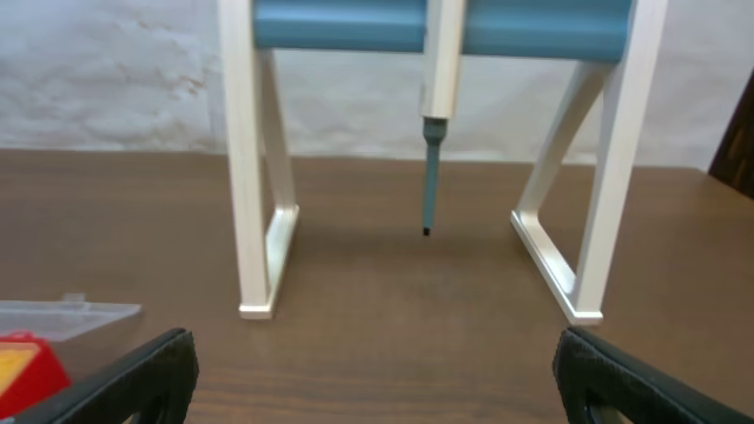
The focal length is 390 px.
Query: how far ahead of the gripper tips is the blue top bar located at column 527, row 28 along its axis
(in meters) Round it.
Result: Roughly 0.22m.
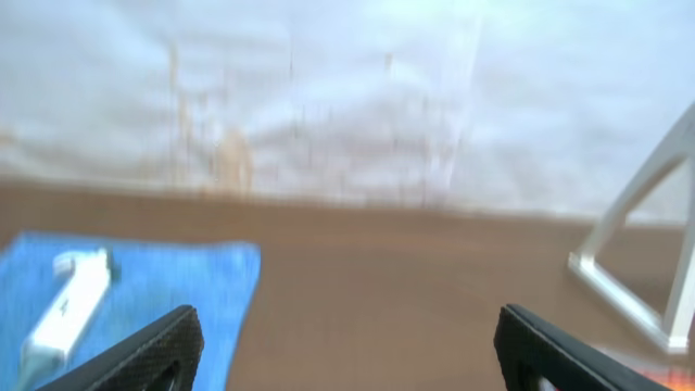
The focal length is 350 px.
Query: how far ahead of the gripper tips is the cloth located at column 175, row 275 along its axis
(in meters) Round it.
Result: Roughly 0.24m.
